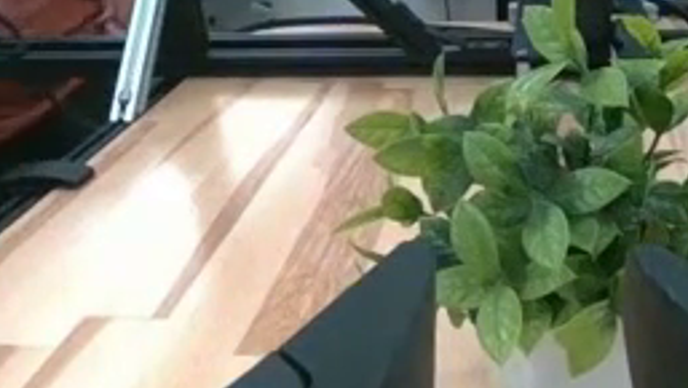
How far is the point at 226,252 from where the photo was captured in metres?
0.54

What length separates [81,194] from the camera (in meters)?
0.61

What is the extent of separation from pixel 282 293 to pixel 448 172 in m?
0.21

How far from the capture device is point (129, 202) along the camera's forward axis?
59.9cm

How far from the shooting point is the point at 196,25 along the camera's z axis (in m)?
0.81

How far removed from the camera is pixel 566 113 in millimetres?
281

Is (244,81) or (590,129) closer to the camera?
(590,129)

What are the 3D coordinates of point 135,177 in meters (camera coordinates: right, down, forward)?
(-0.143, -0.013, 0.628)

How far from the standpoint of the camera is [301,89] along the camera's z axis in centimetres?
73.8

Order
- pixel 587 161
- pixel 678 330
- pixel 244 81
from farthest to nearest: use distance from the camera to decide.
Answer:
pixel 244 81, pixel 587 161, pixel 678 330

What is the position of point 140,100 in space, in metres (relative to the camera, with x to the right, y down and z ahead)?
(-0.170, -0.081, 0.760)

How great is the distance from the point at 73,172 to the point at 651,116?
456 millimetres

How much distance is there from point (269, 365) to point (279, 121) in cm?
61.9

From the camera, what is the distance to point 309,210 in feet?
1.86

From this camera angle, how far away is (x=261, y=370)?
0.07 m

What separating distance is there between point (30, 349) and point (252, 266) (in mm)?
122

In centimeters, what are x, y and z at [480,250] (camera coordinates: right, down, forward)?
(4.5, 1.8, 28.3)

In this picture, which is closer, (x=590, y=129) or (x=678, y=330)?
(x=678, y=330)

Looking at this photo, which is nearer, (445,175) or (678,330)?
(678,330)

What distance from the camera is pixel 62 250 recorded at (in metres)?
0.55

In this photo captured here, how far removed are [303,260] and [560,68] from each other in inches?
10.51

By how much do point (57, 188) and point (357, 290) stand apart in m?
0.57

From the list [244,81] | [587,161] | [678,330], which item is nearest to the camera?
[678,330]
